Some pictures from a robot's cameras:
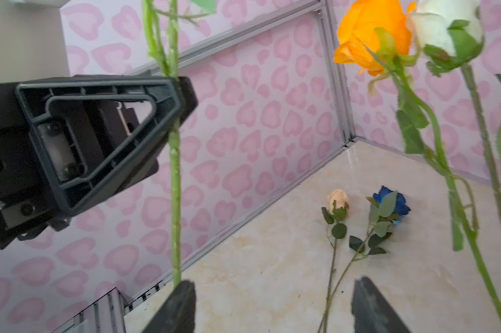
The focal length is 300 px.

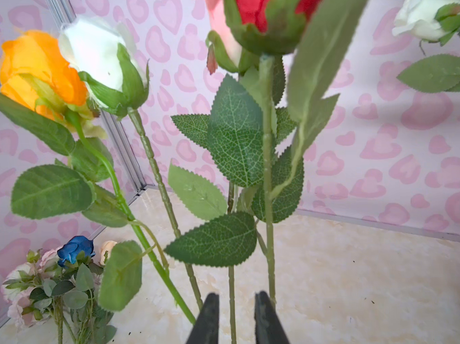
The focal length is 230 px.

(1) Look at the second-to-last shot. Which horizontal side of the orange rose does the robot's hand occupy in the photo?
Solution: Left.
